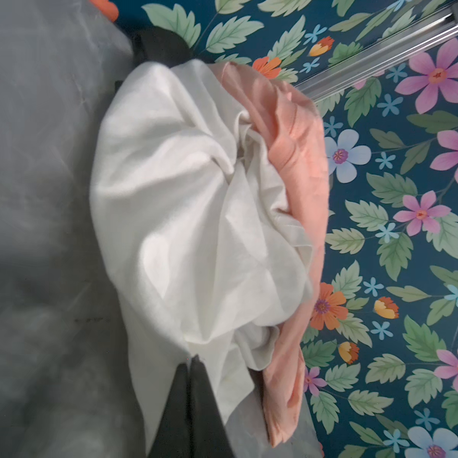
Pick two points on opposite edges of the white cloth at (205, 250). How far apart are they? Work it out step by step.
Physical span ≈ 23.1 cm
Edges: (162, 65), (241, 399)
Apparent span = √((241 - 162)² + (399 - 65)²) = 343 px
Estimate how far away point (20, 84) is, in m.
0.116
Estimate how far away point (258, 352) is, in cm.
23.8
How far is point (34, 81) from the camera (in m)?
0.123
